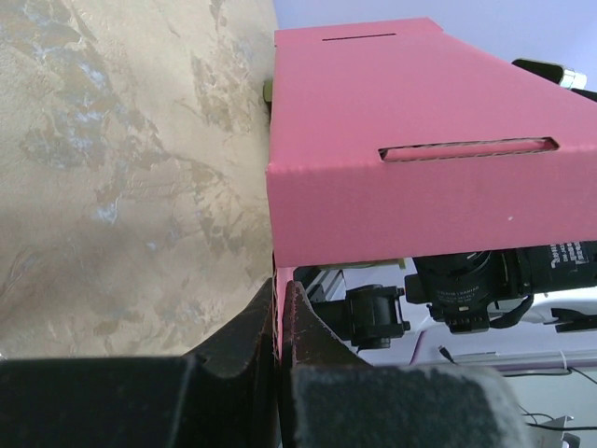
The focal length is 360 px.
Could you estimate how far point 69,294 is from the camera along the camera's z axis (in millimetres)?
216

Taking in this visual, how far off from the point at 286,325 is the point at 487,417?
6.8 cm

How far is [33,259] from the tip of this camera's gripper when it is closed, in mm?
151

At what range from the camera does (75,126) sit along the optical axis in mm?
239

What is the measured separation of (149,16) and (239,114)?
0.167 metres

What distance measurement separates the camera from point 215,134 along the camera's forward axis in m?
0.416

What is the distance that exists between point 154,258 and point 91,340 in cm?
8.0

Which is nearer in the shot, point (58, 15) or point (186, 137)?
point (58, 15)

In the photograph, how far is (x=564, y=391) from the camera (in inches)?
27.91

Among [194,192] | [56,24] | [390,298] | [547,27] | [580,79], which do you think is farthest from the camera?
[547,27]

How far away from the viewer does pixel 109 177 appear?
0.260 meters

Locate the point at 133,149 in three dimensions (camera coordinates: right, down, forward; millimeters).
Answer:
(-136, -62, 288)

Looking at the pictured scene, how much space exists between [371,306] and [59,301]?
39.0 cm

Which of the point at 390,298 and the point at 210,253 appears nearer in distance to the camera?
the point at 210,253

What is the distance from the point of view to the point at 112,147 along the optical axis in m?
0.267

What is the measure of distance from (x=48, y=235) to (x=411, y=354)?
78.1cm

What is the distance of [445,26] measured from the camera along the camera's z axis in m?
0.712

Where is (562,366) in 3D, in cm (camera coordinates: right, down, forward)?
(51.5, 27.7, 71.6)

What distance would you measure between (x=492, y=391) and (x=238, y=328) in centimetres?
7.0

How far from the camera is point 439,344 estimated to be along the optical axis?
802mm

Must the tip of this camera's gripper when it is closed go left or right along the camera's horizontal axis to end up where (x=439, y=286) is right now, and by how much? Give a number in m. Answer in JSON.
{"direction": "right", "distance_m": 0.107}

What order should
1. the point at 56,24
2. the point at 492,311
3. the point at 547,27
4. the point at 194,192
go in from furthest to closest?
the point at 547,27
the point at 194,192
the point at 492,311
the point at 56,24

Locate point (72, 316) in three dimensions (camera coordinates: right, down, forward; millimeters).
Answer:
(-139, 54, 215)

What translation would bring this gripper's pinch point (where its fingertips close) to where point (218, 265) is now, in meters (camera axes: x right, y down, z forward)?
(-0.081, 0.015, 0.228)

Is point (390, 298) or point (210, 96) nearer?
point (210, 96)

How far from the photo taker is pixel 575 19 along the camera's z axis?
2.135ft

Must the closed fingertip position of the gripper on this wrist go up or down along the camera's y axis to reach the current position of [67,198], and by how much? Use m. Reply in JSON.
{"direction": "up", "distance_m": 0.042}
